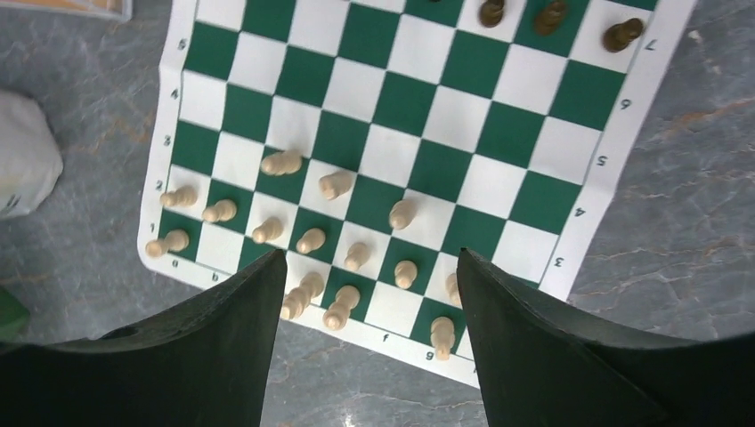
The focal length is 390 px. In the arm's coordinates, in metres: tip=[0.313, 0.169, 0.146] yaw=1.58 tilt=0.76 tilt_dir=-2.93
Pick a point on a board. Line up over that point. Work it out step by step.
Board: pixel (475, 120)
Going straight down, the gripper lands at: (400, 221)
Gap right in the picture ≈ 0.047 m
Gap up in the picture ≈ 0.064 m
Picture right, in the arm's axes = (cos(yaw), sin(yaw)) = (cos(1.58), sin(1.58)) = (-0.009, 1.000)
Picture up, in the arm's axes = (-sin(yaw), cos(yaw)) = (-1.000, -0.009)
Move = gap right × picture right + gap up × picture up = 0.047 × (-0.009, 1.000) + 0.064 × (-1.000, -0.009) = (-0.064, 0.046) m
Target = tip + move = (0.313, 0.169) + (-0.064, 0.046) = (0.249, 0.215) m
Distance to move = √((-0.064)² + 0.046²) = 0.079 m
Already lined up (within 0.02 m)? 0.079 ≥ 0.02, so no
